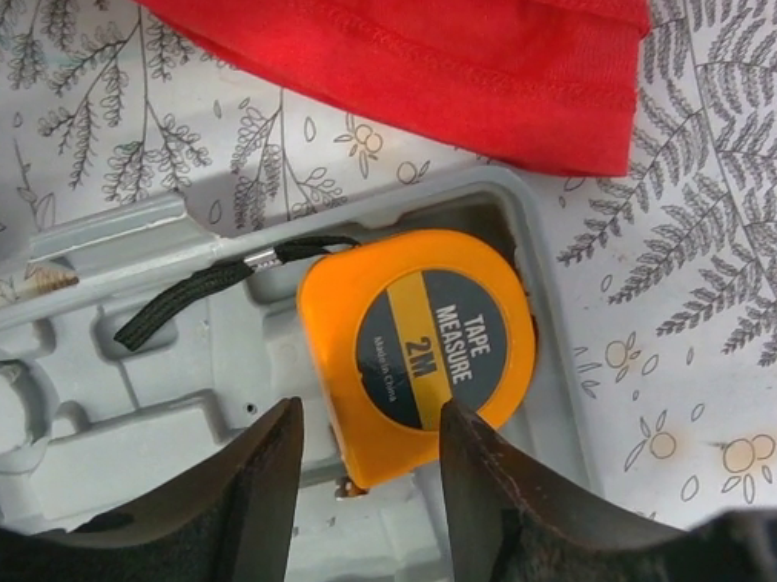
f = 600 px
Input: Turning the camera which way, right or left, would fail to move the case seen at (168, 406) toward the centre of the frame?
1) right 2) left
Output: 1) right
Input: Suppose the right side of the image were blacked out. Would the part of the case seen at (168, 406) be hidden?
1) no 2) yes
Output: 1) no
